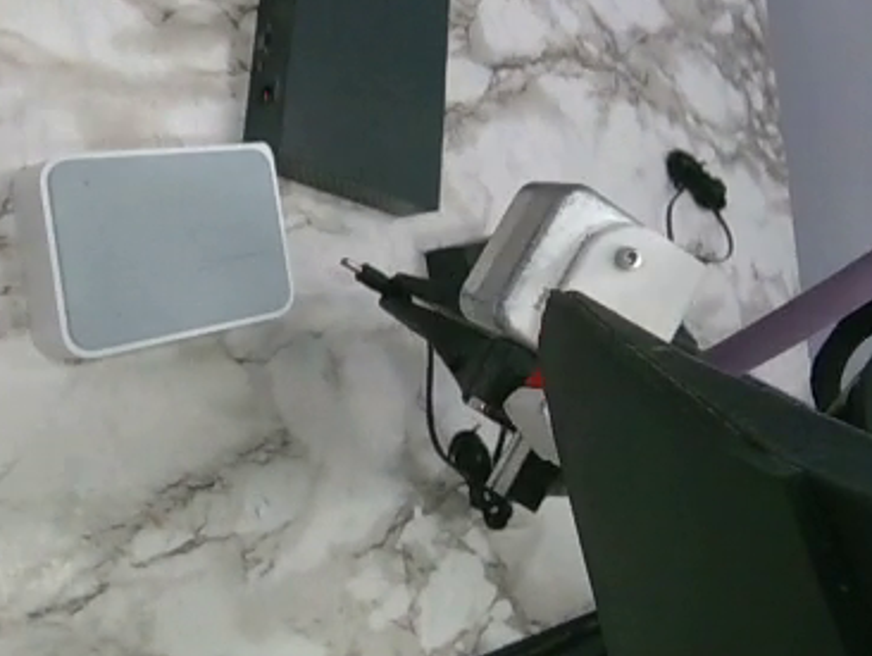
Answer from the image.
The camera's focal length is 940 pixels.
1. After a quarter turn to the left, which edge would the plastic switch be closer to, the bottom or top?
bottom
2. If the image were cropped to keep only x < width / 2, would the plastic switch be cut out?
no
